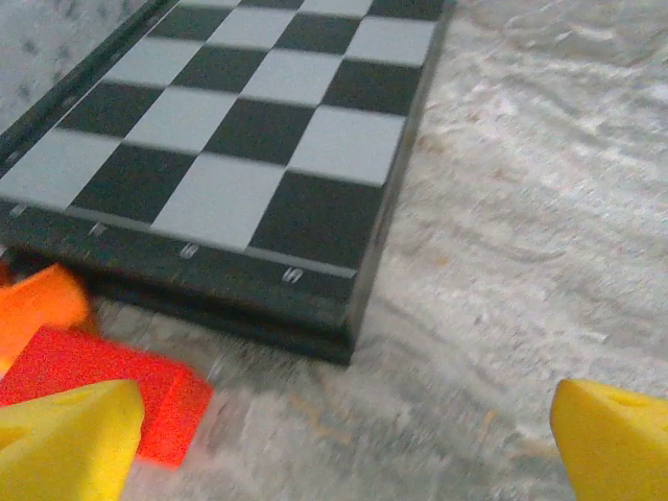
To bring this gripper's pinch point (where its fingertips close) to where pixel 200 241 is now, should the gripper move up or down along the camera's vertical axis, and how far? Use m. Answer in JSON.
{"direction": "up", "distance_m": 0.038}

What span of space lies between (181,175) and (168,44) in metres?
0.106

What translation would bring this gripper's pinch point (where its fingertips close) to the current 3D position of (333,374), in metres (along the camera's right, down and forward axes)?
(-0.003, 0.012, 0.065)

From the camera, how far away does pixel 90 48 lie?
13.67 inches

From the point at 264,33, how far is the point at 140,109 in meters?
0.080

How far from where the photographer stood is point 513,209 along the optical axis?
0.195 m

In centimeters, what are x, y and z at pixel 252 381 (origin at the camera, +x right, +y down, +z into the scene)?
(-3.4, 5.1, 15.9)

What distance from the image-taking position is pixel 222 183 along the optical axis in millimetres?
163

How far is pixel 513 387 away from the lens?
0.150m

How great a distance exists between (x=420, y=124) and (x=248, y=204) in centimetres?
12.3

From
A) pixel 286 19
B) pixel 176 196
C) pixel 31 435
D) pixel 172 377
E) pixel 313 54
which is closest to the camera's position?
pixel 31 435

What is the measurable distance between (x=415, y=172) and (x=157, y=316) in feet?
0.467

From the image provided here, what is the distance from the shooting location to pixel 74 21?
33.3 cm

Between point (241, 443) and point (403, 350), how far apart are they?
0.069m

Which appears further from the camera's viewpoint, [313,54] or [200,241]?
[313,54]

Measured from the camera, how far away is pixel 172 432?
134 mm

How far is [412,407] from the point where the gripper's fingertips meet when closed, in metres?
0.065

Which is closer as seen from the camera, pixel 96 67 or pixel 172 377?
pixel 172 377

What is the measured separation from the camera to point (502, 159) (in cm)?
21.3

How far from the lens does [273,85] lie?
0.196 metres

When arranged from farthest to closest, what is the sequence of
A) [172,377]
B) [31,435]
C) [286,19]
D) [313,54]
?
[286,19] > [313,54] > [172,377] > [31,435]

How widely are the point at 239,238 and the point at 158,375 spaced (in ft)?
0.172

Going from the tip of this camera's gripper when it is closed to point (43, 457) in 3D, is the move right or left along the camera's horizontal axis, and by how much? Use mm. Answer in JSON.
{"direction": "left", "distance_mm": 49}

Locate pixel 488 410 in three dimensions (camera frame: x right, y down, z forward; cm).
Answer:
(5.4, 5.7, 14.6)

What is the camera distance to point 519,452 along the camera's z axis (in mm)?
138

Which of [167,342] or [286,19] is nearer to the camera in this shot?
[167,342]

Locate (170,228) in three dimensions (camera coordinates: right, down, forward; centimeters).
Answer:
(-6.3, -0.9, 15.2)
